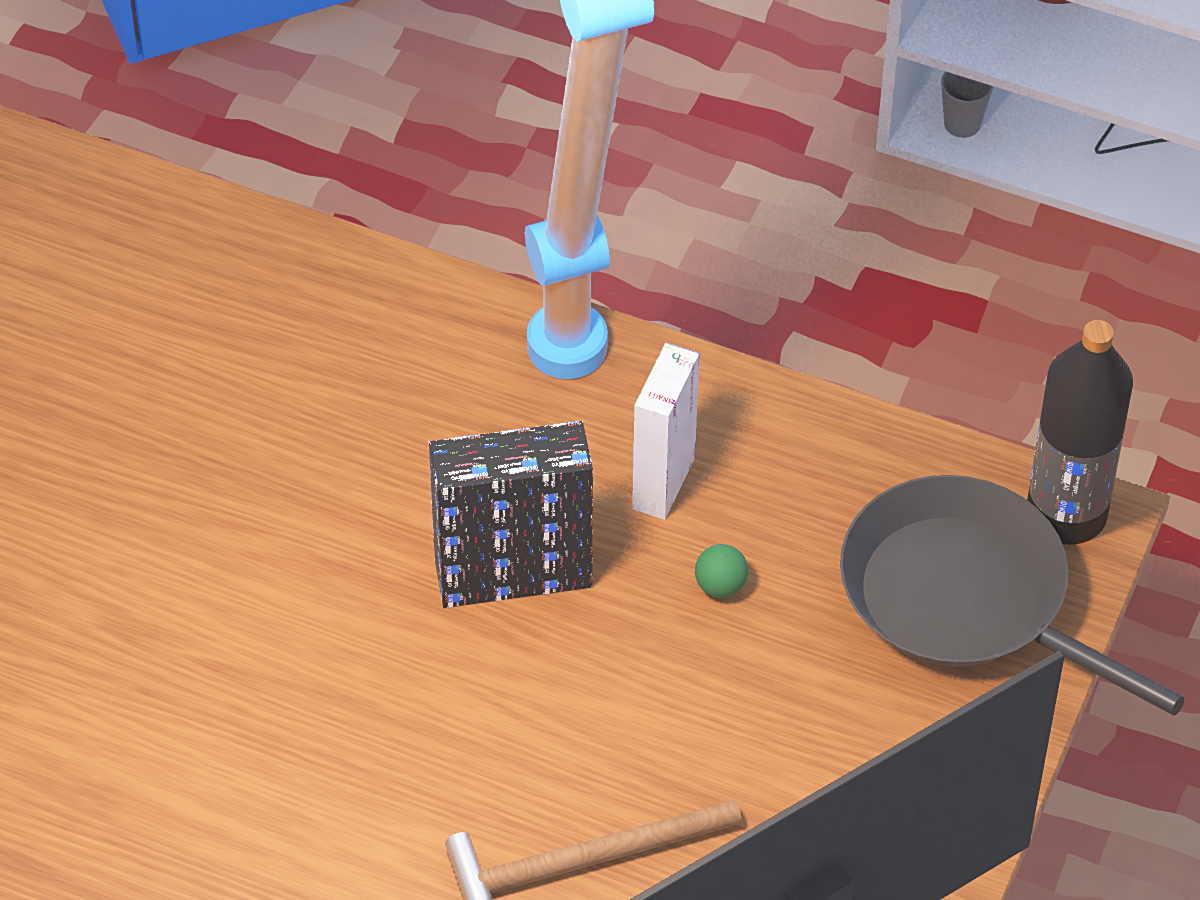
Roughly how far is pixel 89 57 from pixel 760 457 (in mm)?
1572

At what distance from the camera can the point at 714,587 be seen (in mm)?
4001

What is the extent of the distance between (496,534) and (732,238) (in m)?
1.284

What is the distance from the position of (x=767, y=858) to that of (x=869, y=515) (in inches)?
27.87

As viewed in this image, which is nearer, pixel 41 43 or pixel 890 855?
pixel 890 855

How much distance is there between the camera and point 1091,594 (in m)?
4.042

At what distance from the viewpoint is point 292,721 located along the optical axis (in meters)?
3.941

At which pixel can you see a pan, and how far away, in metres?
[968, 578], 4.048 metres

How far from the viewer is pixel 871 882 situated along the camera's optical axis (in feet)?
11.823

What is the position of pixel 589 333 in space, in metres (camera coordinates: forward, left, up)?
(4.198, 0.012, 0.128)

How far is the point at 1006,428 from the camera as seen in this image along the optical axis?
4942mm

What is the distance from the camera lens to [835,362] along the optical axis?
16.421 feet

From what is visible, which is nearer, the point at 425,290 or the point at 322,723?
the point at 322,723

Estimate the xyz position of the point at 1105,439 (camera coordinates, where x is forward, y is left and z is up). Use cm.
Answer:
(393.6, -52.2, 1.1)

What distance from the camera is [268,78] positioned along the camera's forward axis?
5.299 m

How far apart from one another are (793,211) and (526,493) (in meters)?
1.367

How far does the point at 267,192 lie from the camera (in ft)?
16.977
